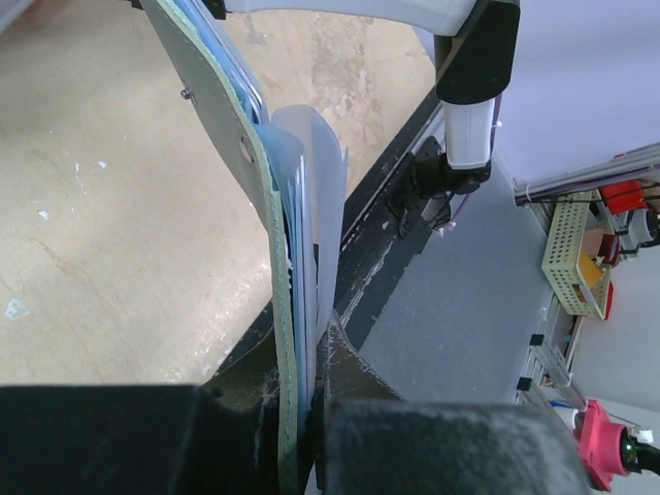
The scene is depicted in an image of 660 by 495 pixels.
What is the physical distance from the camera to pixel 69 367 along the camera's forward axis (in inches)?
13.91

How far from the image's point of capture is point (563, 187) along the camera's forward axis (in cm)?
88.1

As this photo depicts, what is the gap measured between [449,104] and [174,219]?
1.036 feet

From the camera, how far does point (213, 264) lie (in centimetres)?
45.3

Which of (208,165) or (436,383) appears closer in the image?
(208,165)

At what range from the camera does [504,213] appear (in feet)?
2.923

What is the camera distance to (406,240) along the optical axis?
66.3 centimetres

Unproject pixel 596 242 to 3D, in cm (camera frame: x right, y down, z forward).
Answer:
(66.0, -2.1, 100.3)

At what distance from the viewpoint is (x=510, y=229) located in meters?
0.899

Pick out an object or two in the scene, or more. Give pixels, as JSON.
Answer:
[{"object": "clear pocket pages", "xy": [319, 185]}]

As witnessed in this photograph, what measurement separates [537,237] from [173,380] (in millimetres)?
894

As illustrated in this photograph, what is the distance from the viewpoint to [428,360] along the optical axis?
0.659 metres

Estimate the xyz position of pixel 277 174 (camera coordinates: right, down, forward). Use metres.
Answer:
(-0.012, -0.016, 0.083)

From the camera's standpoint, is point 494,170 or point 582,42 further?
point 494,170

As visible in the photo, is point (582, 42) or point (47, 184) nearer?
point (47, 184)

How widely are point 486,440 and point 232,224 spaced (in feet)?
1.525

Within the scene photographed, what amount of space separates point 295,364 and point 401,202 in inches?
23.55

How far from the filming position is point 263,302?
19.18 inches
